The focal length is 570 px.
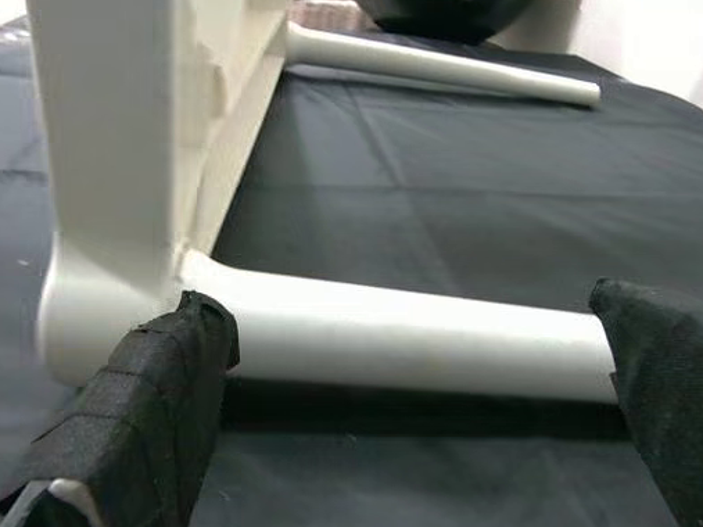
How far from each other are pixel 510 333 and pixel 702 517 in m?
0.142

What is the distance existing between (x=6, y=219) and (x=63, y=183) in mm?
213

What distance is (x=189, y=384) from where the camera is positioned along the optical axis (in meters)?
0.083

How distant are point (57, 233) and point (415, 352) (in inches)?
4.92

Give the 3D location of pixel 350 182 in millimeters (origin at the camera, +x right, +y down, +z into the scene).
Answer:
(-1, -62, 435)

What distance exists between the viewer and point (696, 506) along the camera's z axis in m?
0.075

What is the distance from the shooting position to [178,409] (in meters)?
0.078

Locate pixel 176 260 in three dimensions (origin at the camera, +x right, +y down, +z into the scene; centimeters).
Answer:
(-5.3, -0.1, 17.7)

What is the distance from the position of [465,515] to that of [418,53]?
58.3cm

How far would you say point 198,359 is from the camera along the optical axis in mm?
87

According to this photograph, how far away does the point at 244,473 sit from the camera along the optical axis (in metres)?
0.209

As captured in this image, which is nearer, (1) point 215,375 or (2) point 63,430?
(2) point 63,430

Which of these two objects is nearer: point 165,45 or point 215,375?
point 215,375

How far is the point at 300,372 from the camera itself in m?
0.212

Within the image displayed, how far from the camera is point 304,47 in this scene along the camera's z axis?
0.653 meters

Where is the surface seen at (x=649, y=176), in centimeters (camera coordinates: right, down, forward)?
(28.3, -8.2, 52.4)

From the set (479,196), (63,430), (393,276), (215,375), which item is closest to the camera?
(63,430)

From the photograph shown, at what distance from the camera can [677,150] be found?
612 mm

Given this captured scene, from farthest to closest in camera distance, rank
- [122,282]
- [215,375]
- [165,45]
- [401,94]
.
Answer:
[401,94] → [122,282] → [165,45] → [215,375]

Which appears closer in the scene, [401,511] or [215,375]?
[215,375]

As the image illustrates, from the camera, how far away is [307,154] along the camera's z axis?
47.7 cm

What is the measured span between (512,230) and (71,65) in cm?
31.4

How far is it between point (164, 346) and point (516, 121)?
0.611 meters
